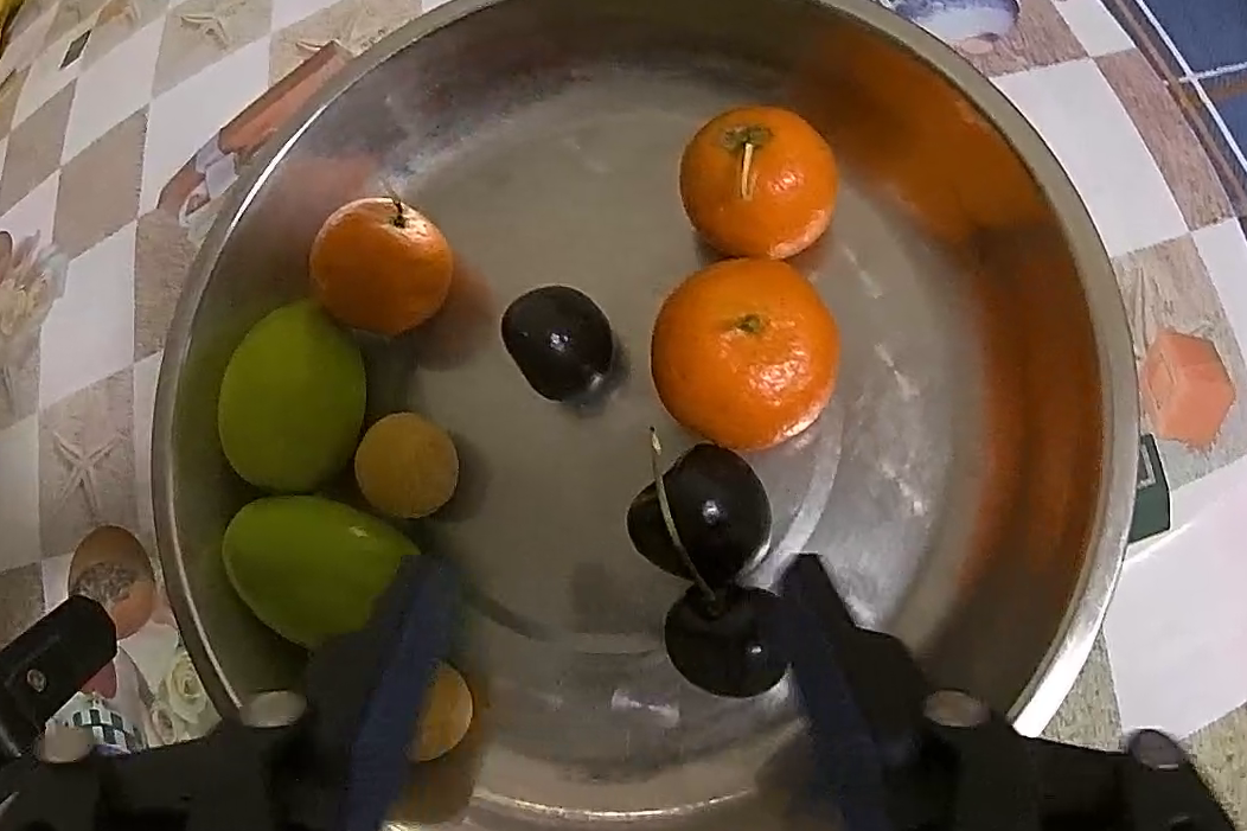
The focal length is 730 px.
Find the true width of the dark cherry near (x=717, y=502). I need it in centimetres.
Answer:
2.8
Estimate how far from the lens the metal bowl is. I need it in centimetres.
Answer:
15.1
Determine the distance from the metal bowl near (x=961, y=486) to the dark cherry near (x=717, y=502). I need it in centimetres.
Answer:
6.0
